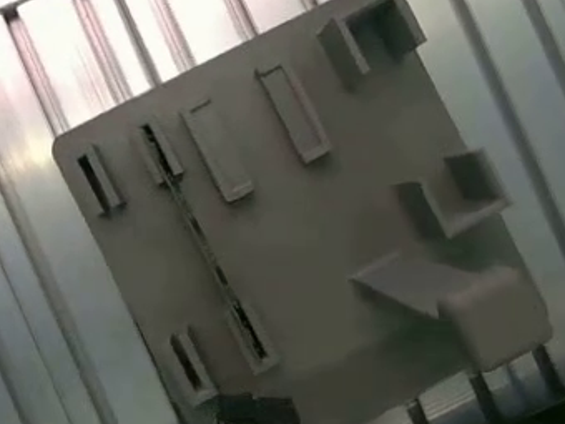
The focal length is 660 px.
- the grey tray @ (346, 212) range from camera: 369 millimeters
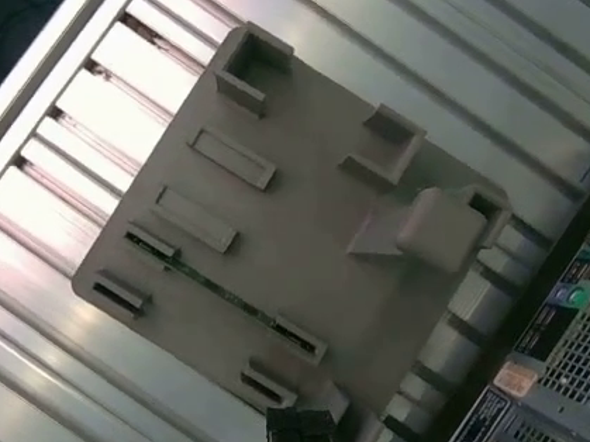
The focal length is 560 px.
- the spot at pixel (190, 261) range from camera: 355 millimeters
